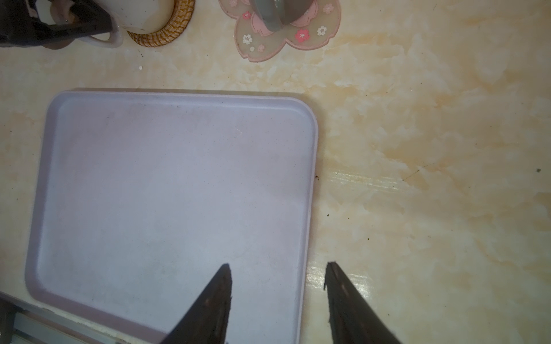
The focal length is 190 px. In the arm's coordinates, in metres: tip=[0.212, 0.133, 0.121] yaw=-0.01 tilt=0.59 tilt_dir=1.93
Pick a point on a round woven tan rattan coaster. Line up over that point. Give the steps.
Round woven tan rattan coaster: pixel (161, 37)
Spot straight below the gripper: (300, 225)
Offset right in the picture ≈ -0.173 m
Offset up in the picture ≈ 0.213 m
Picture right, in the arm's axes = (cos(yaw), sin(yaw)) = (cos(-0.01), sin(-0.01)) = (1.000, -0.010)
Picture up, in the arm's axes = (-sin(yaw), cos(yaw)) = (0.010, 1.000)
Move = offset right * picture right + offset up * picture up = -0.173 * (1.000, -0.010) + 0.213 * (0.010, 1.000) = (-0.171, 0.215) m
New position = tip + move = (0.212, 0.133) + (-0.171, 0.215) = (0.041, 0.348) m
Length of the move = sqrt((-0.171)^2 + 0.215^2) = 0.275 m
Already lined up (within 0.02 m)? 0.275 >= 0.02, so no
